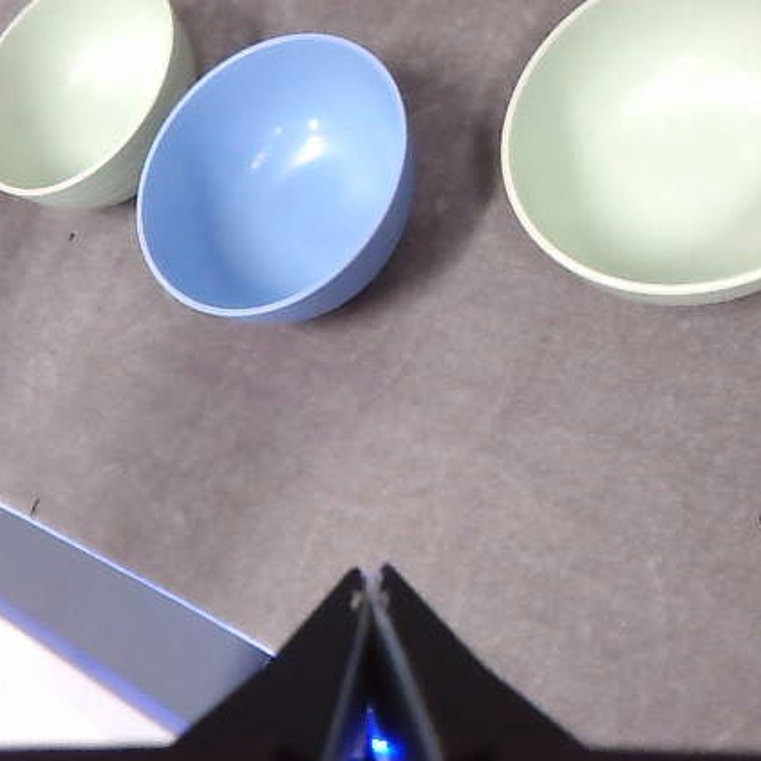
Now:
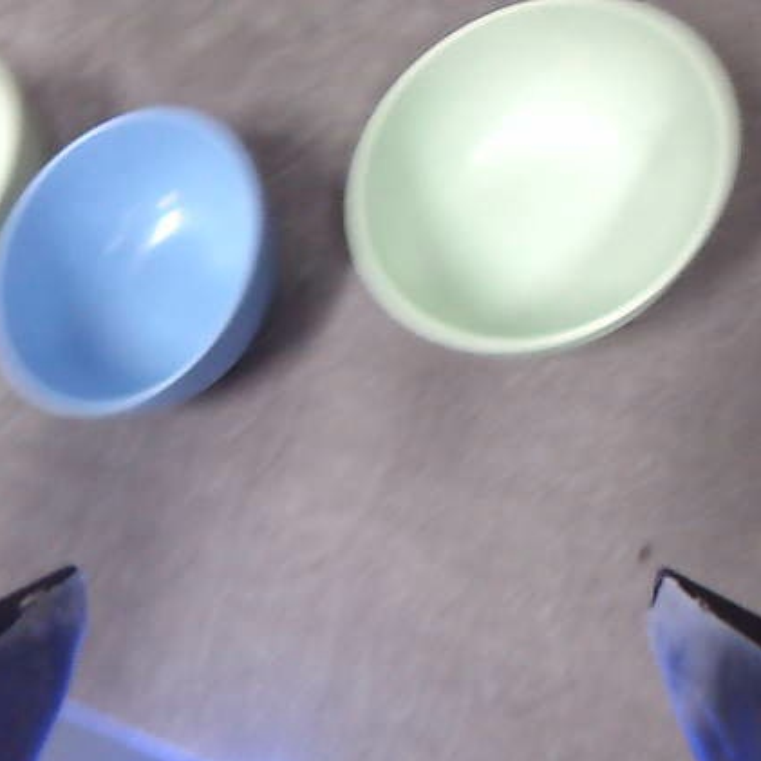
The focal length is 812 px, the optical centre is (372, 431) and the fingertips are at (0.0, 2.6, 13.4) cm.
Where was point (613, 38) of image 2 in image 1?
out of view
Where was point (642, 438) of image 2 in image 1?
out of view
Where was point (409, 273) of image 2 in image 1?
[550, 214]
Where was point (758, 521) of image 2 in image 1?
out of view
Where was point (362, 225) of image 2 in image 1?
[507, 163]
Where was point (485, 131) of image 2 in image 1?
[641, 81]
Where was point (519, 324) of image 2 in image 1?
[660, 273]
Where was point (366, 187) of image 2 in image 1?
[515, 126]
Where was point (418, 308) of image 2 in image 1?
[556, 248]
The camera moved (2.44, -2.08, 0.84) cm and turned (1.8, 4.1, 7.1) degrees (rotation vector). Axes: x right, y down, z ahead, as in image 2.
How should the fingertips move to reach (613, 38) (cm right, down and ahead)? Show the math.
In image 1: out of view, so can't triangulate
Depth by eye ~ 30.6 cm
Right of the camera = (x - centre x) * depth / focal length = (613 - 372) * 30.6 / 812 = 9.1 cm
Down from the camera = (y - centre y) * depth / focal length = (38 - 431) * 30.6 / 812 = -14.8 cm
Offset = (right, down, depth) - fingertips = (9.1, -14.8, 30.6) - (0.0, 2.6, 13.4) = (9.1, -17.4, 17.2) cm
Would closing now pinch that exact spot? no
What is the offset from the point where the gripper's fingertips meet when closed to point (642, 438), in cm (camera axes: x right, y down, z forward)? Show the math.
In image 1: out of view, so can't triangulate
Depth by eye ~ 31.1 cm
Right of the camera = (x - centre x) * depth / focal length = (642 - 372) * 31.1 / 812 = 10.3 cm
Down from the camera = (y - centre y) * depth / focal length = (438 - 431) * 31.1 / 812 = 0.3 cm
Offset = (right, down, depth) - fingertips = (10.3, 0.3, 31.1) - (0.0, 2.6, 13.4) = (10.3, -2.3, 17.7) cm
Would closing now pinch that exact spot? no
